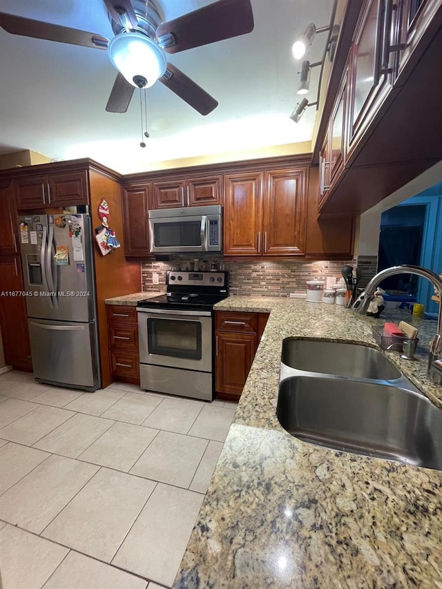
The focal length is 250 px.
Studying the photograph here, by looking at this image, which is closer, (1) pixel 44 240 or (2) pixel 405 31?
(2) pixel 405 31

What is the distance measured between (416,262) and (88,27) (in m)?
2.91

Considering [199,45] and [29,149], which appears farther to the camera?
[29,149]

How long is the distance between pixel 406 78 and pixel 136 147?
2.77 metres

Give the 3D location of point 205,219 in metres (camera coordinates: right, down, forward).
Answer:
(-0.15, -0.73, 2.47)

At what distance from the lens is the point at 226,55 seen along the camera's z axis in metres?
1.52

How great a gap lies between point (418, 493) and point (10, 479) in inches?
83.9

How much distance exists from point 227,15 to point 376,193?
121 centimetres

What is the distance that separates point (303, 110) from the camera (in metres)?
1.46

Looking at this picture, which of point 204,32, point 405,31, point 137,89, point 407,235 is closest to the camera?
point 405,31

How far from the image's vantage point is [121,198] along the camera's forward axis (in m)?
2.79

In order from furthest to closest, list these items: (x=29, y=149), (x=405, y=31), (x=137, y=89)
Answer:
(x=29, y=149) > (x=137, y=89) > (x=405, y=31)

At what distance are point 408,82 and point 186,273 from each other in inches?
96.2

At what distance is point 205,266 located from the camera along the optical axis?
289 centimetres

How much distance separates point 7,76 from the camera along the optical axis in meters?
1.71

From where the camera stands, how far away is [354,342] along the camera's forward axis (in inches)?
49.1

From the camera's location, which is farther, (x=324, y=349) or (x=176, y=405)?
(x=176, y=405)

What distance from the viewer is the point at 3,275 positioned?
2.83 meters

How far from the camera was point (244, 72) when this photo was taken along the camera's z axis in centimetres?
166

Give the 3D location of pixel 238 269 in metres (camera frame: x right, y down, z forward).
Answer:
(0.20, -0.28, 2.81)

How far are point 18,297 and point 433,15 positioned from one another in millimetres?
3573

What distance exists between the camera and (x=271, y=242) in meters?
2.48

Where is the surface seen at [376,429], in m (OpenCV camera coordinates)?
(0.56, 0.49, 0.90)
